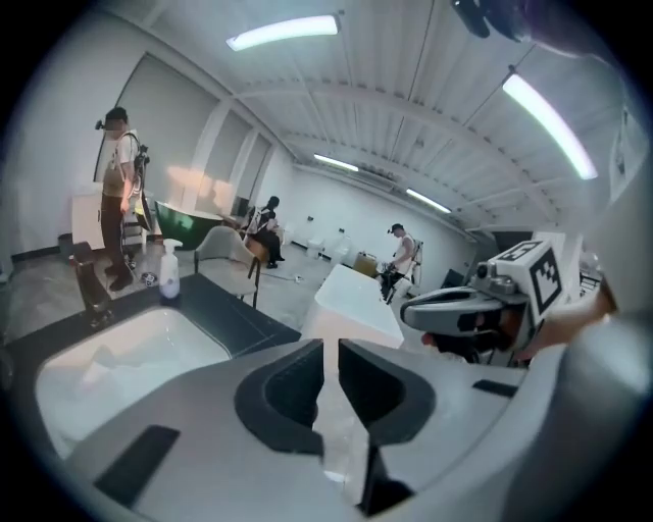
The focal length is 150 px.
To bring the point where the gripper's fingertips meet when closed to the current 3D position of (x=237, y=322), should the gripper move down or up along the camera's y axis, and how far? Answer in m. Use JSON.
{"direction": "down", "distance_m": 0.124}

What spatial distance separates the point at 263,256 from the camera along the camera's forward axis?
2646 millimetres

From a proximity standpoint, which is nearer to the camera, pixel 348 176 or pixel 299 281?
pixel 299 281

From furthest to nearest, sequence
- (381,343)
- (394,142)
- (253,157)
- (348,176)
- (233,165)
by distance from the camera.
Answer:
1. (348,176)
2. (253,157)
3. (233,165)
4. (394,142)
5. (381,343)

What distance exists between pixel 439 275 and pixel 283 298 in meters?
4.806

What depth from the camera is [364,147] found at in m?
2.796

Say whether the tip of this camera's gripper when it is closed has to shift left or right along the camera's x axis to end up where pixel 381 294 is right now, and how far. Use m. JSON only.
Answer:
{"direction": "right", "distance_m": 0.657}

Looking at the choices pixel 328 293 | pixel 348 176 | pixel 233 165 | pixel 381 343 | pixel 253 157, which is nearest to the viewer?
pixel 381 343

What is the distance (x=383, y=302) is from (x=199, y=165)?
365.9cm

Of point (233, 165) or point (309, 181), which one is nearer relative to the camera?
point (233, 165)

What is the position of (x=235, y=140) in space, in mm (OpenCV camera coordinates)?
(-1973, -2596, 2426)

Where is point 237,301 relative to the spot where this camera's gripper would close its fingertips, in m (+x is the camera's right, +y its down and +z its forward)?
(-0.330, 0.080, 0.376)

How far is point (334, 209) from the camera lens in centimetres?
466.6

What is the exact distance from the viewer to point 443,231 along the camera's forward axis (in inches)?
162.16

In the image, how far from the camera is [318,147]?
10.166 ft

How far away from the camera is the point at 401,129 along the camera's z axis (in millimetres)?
1826

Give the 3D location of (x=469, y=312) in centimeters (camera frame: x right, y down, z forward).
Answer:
(13.9, 4.9, 11.7)

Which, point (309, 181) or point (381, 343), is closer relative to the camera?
point (381, 343)

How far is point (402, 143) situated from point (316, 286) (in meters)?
3.023

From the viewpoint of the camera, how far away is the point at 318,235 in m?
4.902

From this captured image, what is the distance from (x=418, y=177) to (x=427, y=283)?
10.805ft

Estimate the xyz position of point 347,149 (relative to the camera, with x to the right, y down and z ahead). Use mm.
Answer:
(409, -2555, 2975)

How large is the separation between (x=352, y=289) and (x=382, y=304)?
364mm

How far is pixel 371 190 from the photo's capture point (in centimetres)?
414.6

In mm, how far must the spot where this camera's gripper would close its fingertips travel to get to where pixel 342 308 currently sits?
1106

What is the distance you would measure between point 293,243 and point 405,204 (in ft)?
12.290

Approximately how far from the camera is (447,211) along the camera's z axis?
3.044m
